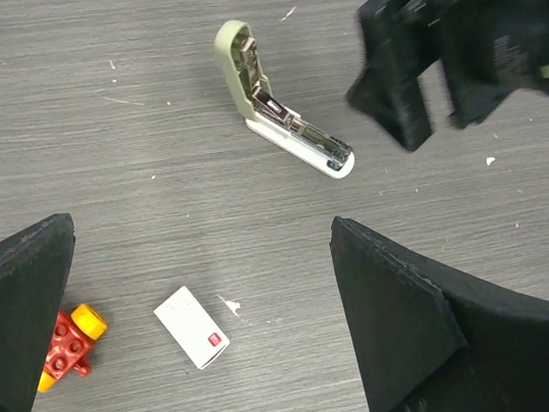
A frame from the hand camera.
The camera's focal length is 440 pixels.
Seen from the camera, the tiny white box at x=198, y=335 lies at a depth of 0.333m.
